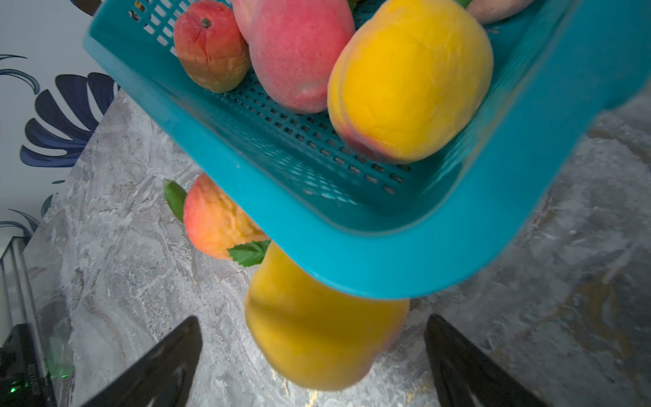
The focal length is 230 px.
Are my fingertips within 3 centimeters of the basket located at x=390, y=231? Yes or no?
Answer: no
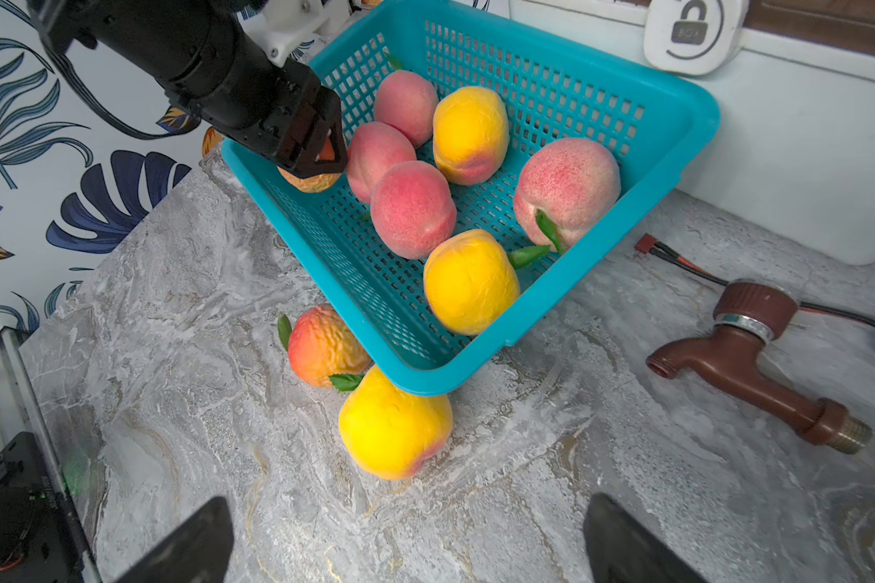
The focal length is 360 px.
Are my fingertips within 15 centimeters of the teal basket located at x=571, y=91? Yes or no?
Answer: no
